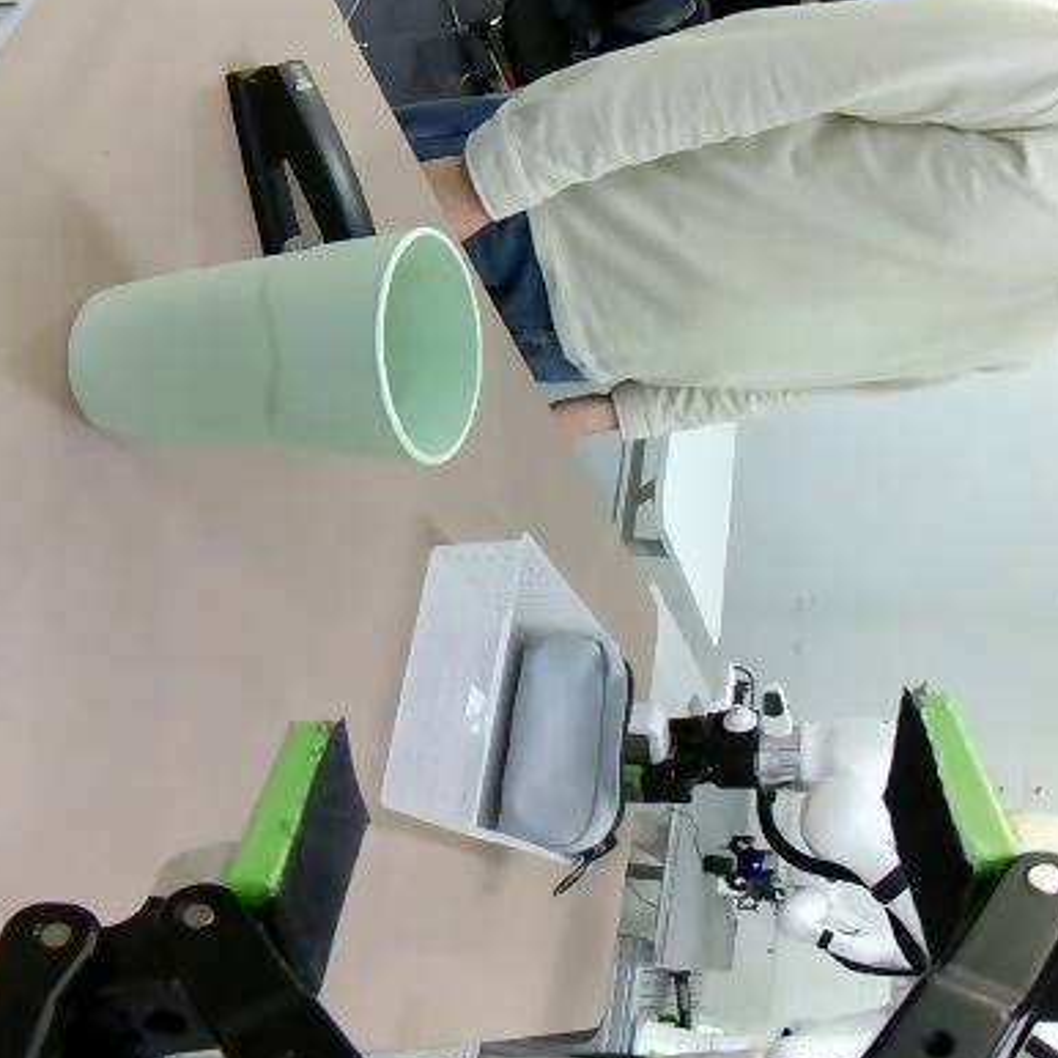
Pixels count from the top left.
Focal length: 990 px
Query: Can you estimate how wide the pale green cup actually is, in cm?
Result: It measures about 7 cm.
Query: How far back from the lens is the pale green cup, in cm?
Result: That's 33 cm.
